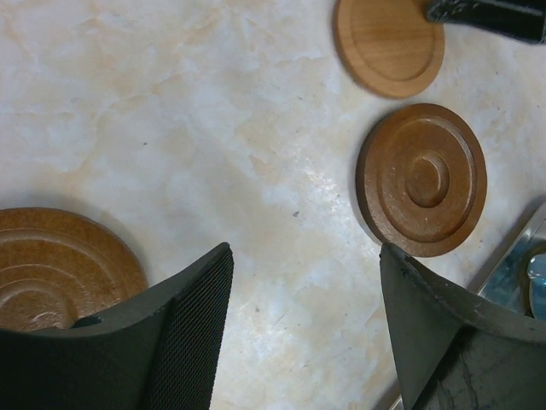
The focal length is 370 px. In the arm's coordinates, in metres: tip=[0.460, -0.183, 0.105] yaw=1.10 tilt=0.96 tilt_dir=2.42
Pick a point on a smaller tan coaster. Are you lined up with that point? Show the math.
Smaller tan coaster: at (389, 43)
Going straight down, the gripper lands at: (261, 242)
Offset right in the image ≈ 0.086 m
Offset up in the image ≈ 0.137 m
Image right, in the arm's axes = (cos(yaw), sin(yaw)) = (cos(1.10), sin(1.10)) = (0.454, 0.891)
Image up, in the arm's axes = (-sin(yaw), cos(yaw)) = (-0.891, 0.454)
Move = offset right × image right + offset up × image up = 0.086 × (0.454, 0.891) + 0.137 × (-0.891, 0.454) = (-0.083, 0.139) m
Target = tip + move = (0.460, -0.183) + (-0.083, 0.139) = (0.377, -0.044) m
Length of the move = √((-0.083)² + 0.139²) = 0.162 m
Lined up (within 0.02 m)? 0.162 ≥ 0.02, so no
